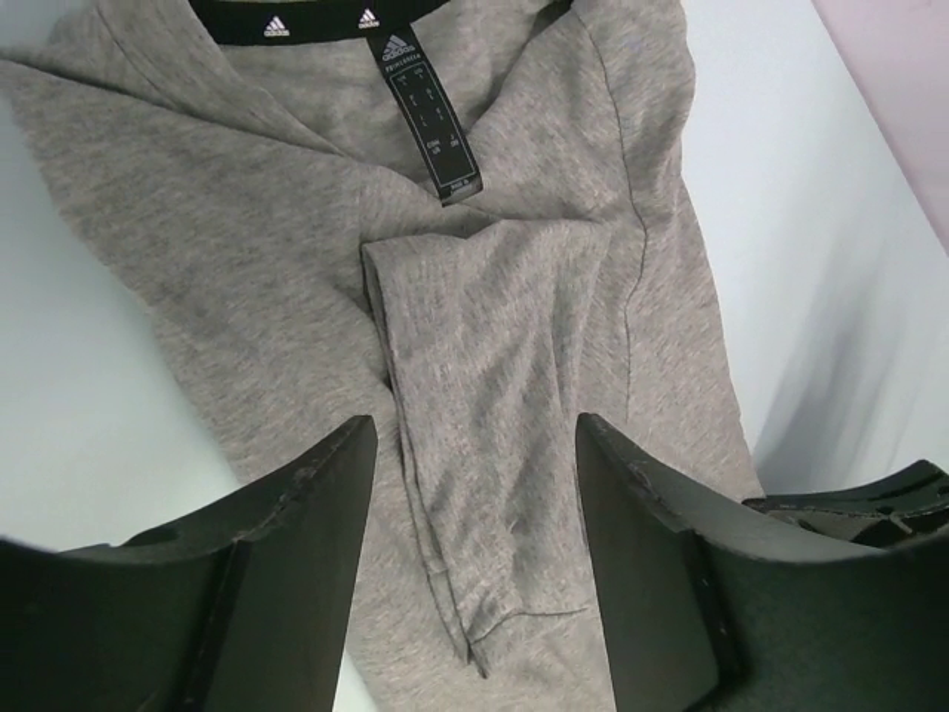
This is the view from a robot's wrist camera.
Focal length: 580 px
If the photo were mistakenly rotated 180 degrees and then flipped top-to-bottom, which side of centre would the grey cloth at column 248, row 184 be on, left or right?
Right.
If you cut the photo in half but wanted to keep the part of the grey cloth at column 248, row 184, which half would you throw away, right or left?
Right.
